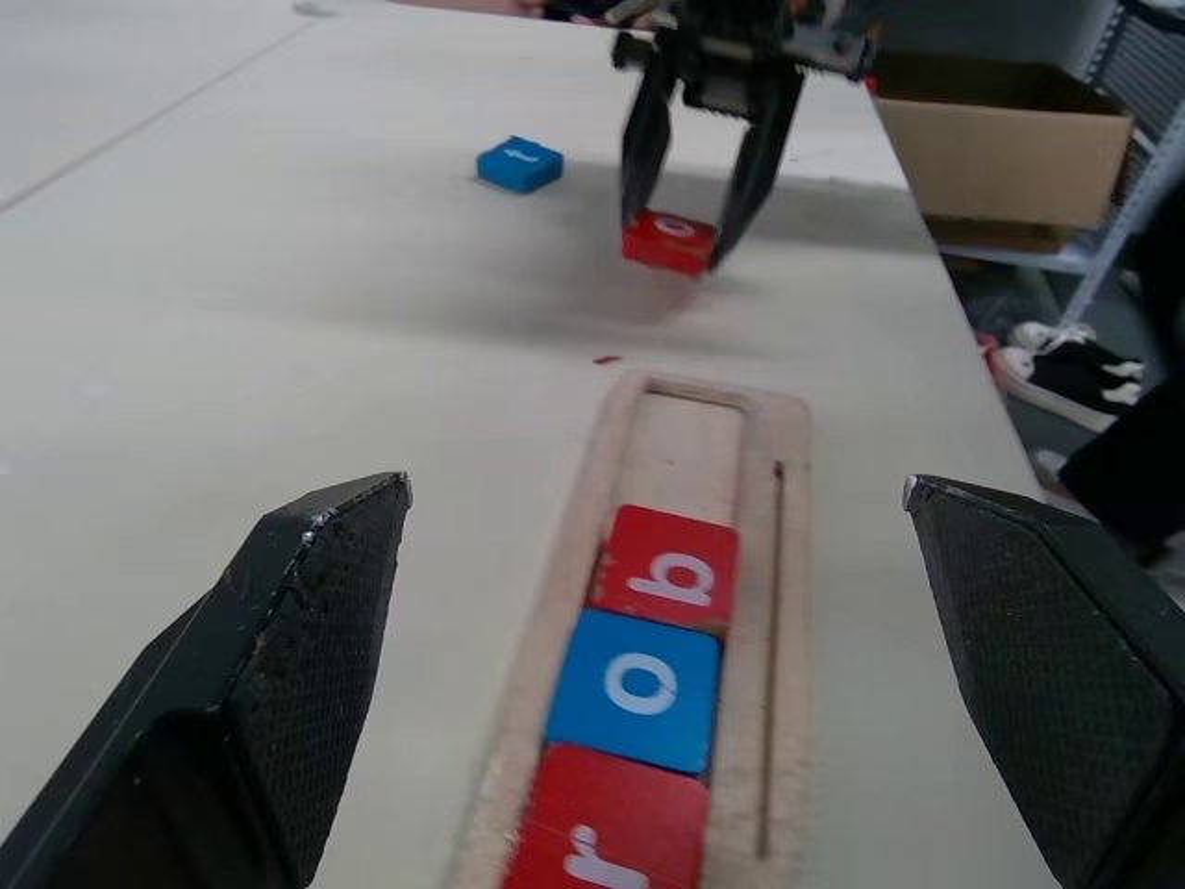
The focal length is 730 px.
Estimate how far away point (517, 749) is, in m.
0.142
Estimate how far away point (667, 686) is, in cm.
14.9
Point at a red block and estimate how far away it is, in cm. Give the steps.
Location: (660, 239)
Edge pixels: (624, 230), (710, 252)
Size in pixels = √((710 − 624)² + (252 − 230)²) = 89 px
True size ≈ 3.4 cm
Depth = focal length × true size / size in pixels = 730 × 3.4 / 89 = 27.9 cm
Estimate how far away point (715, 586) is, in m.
0.168
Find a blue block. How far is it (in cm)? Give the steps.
Location: (636, 693)
Edge pixels: (562, 673), (714, 708)
Size in pixels = √((714 − 562)² + (708 − 673)²) = 156 px
True size ≈ 3.1 cm
Depth = focal length × true size / size in pixels = 730 × 3.1 / 156 = 14.5 cm
